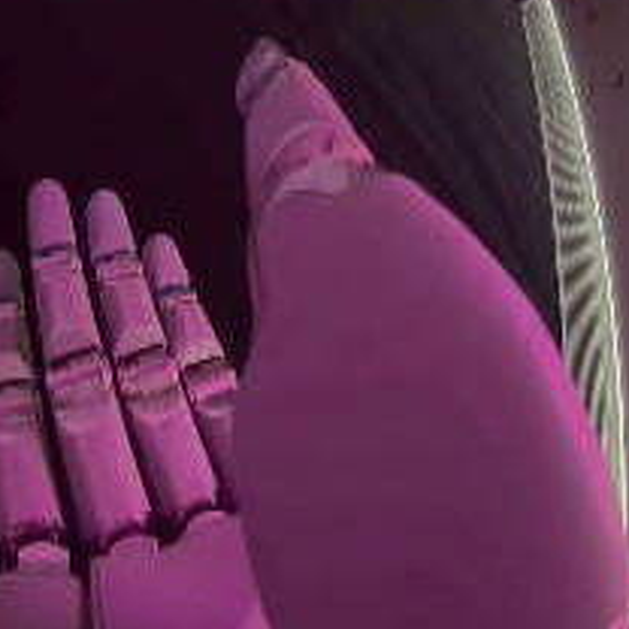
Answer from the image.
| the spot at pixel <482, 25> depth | 158 centimetres |
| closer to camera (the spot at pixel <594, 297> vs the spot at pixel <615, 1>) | The spot at pixel <594, 297> |
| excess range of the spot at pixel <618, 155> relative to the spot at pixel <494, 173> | 22 centimetres |
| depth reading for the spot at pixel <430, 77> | 113 centimetres |
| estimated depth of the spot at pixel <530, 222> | 143 centimetres |
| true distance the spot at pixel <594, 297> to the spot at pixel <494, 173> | 58 centimetres |
